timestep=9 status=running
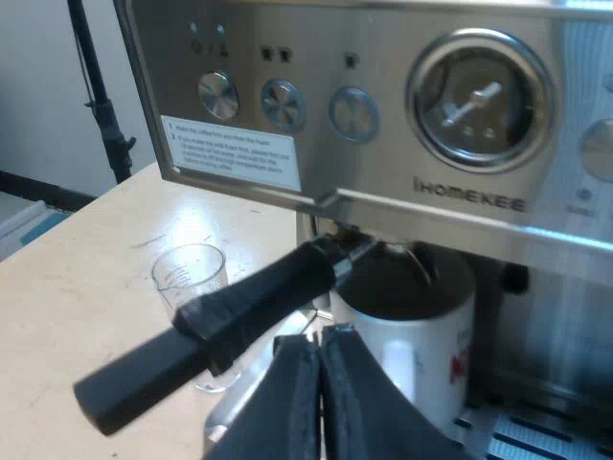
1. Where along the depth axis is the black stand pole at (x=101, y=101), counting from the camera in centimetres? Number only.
133.4
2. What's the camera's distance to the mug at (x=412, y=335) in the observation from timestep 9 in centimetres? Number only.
30.1
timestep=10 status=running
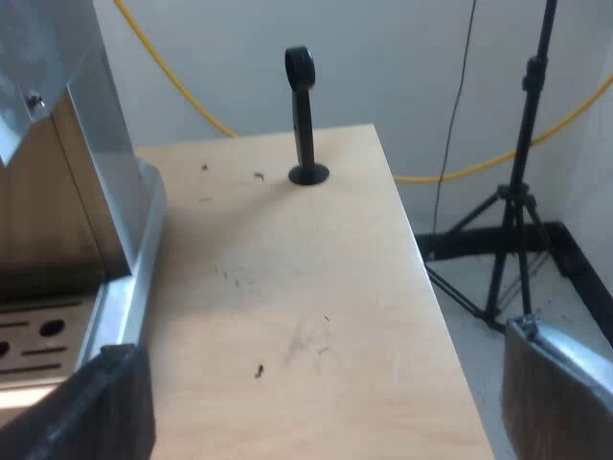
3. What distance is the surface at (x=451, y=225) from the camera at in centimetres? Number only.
163.2
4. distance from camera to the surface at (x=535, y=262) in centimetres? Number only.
167.1
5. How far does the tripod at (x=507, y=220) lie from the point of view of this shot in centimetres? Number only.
130.6
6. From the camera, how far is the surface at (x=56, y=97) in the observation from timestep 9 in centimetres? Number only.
200.7
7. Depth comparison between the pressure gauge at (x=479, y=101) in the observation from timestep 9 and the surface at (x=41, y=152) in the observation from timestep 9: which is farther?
surface at (x=41, y=152) in the observation from timestep 9
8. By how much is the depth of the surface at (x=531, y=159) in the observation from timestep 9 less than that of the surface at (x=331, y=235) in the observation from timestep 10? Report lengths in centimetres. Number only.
43.4
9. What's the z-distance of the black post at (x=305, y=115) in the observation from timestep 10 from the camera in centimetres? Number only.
65.2
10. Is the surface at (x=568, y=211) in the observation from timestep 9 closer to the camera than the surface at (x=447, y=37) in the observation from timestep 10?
yep
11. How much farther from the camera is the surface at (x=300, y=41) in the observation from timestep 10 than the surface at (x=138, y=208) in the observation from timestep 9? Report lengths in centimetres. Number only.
53.2
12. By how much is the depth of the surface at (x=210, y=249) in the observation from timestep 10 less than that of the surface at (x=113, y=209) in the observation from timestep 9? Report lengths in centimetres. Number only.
10.6
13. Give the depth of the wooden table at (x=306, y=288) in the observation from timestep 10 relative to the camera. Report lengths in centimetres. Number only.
56.0
